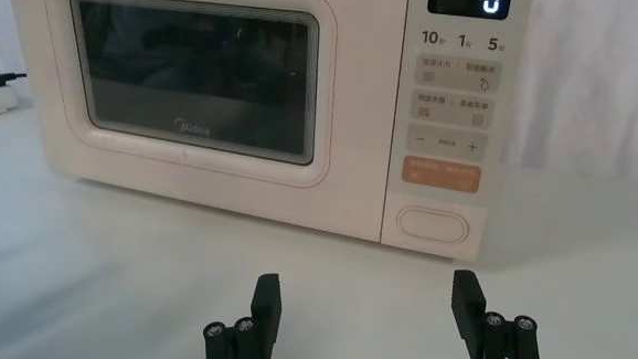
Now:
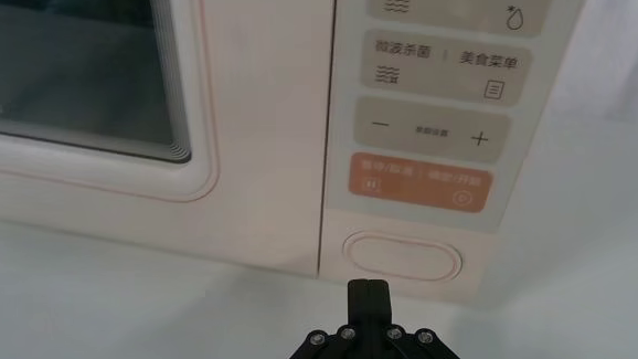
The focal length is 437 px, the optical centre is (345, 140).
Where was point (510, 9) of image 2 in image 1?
[482, 80]
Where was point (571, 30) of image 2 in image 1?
[511, 90]
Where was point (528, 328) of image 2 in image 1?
[515, 284]
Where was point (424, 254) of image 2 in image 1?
[445, 223]
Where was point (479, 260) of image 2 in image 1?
[478, 227]
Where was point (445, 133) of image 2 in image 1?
[454, 143]
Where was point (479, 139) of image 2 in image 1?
[472, 147]
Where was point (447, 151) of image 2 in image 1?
[456, 154]
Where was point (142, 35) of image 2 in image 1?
[300, 92]
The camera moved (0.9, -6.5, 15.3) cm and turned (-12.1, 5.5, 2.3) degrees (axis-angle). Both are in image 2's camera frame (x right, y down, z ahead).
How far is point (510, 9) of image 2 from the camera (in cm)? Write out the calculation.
In image 1: (482, 80)
Lens distortion: small
With the camera's turn undone = (482, 80) rotated by (12.1, -5.5, -2.3) degrees = (439, -20)
Disparity in x = 439 − 510 = -71 px
Pixels from centre = 439 − 345 = 94 px
Depth = (focal length × move right − pixels from centre × move ahead) ÷ disparity = (437 × 0.9 − 94 × 15.3) ÷ (-71) = (393.3 − 1438.2) ÷ (-71) = -1044.9 ÷ (-71) = 14.7 cm
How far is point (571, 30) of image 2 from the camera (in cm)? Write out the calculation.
In image 1: (511, 90)
Lens distortion: small
With the camera's turn undone = (511, 90) rotated by (12.1, -5.5, -2.3) degrees = (467, -10)
Disparity in x = 467 − 571 = -104 px
Pixels from centre = 467 − 345 = 122 px
Depth = (focal length × move right − pixels from centre × move ahead) ÷ disparity = (437 × 0.9 − 122 × 15.3) ÷ (-104) = (393.3 − 1866.6) ÷ (-104) = -1473.3 ÷ (-104) = 14.2 cm
